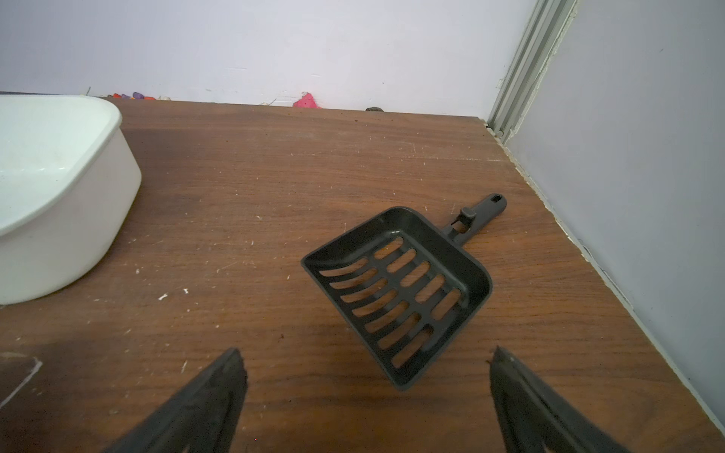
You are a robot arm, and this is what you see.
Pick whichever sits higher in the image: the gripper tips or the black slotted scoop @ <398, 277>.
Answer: the black slotted scoop @ <398, 277>
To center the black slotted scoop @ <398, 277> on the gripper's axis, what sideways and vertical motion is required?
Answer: 0.027 meters to the right / 0.043 meters down
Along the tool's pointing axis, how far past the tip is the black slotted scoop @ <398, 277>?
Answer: 0.103 meters
